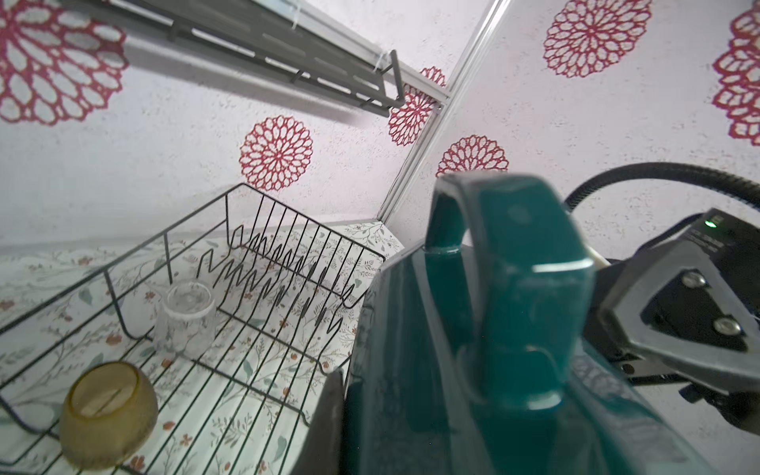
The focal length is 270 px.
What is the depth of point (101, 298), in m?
0.374
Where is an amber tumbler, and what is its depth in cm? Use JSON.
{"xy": [109, 415], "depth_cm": 21.6}
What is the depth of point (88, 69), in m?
0.316
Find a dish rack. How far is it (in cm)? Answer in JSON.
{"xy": [246, 350], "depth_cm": 40.5}
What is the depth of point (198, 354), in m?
0.365
